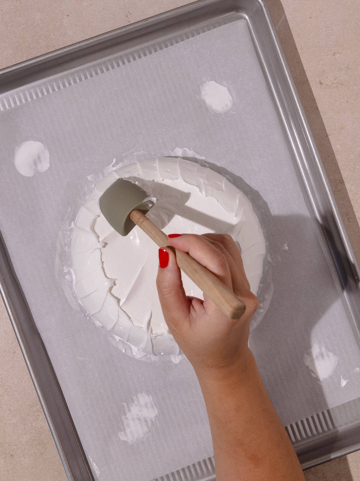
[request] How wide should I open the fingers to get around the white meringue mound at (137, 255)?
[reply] 19.6 centimeters
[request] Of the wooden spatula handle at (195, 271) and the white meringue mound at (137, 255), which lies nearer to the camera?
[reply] the wooden spatula handle
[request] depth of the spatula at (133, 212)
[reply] 45.1 centimeters
